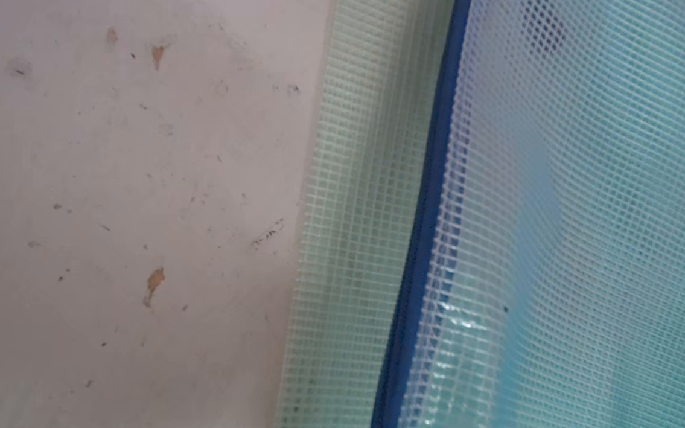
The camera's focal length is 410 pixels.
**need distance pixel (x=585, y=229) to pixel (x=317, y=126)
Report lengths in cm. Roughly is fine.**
approximately 10 centimeters

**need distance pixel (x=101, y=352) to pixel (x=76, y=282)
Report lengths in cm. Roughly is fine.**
approximately 2 centimeters

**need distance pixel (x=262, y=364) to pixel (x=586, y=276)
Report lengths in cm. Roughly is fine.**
approximately 11 centimeters

